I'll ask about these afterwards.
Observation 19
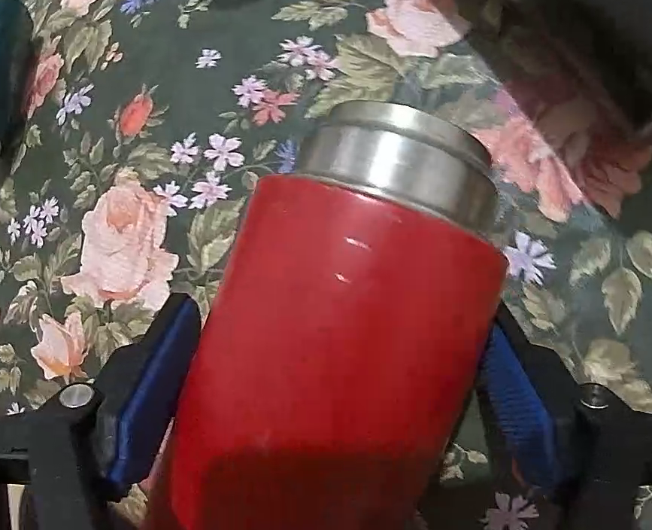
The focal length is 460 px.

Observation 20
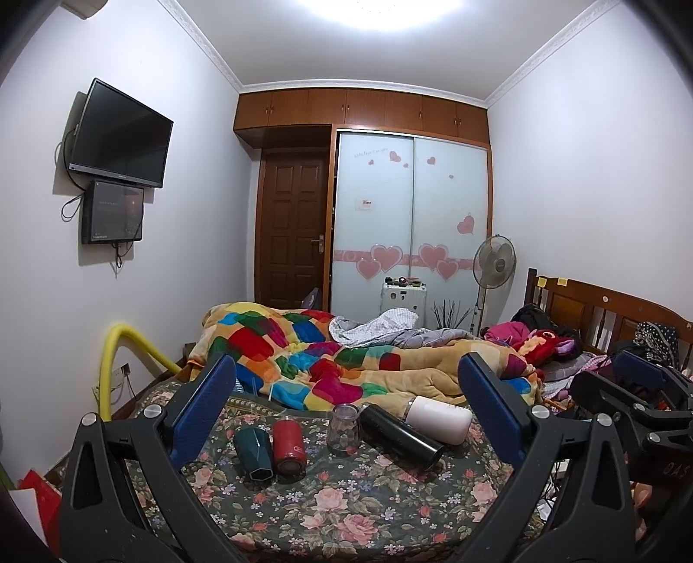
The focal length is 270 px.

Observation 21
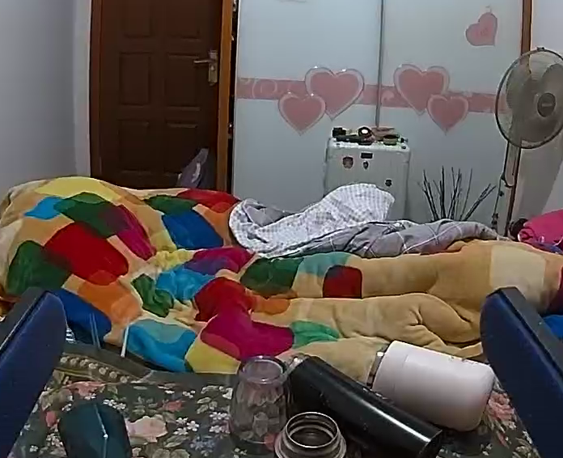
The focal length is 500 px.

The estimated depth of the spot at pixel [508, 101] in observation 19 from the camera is 129 mm.
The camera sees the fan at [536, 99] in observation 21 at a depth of 1799 mm.
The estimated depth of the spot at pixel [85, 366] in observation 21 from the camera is 741 mm.
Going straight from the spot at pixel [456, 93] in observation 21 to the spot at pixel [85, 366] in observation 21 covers 2159 mm.
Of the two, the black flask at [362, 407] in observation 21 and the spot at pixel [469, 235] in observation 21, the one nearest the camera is the black flask at [362, 407] in observation 21.
